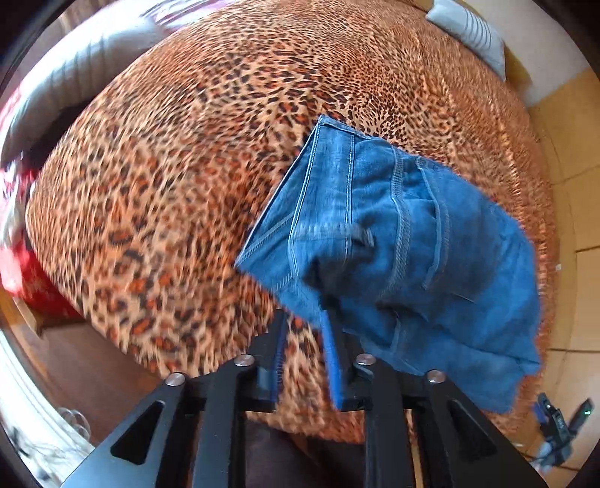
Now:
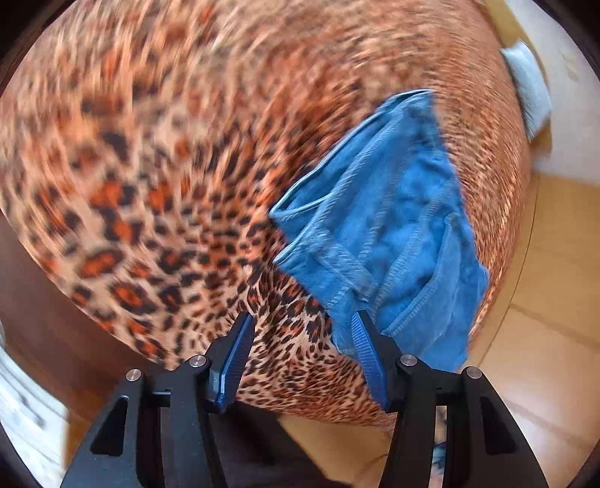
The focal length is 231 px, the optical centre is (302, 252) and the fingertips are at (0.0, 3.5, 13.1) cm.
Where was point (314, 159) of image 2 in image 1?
[251, 222]
